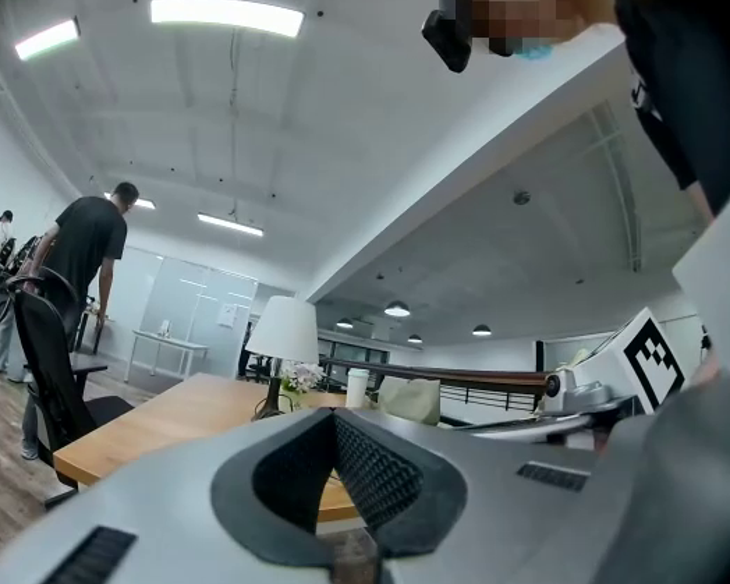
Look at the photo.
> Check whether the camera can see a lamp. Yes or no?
yes
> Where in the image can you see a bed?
bed not found
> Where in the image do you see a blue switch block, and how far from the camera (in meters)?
no blue switch block in view
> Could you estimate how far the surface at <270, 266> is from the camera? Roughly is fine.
4.5 metres
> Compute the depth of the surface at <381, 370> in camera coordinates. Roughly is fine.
1.3 metres
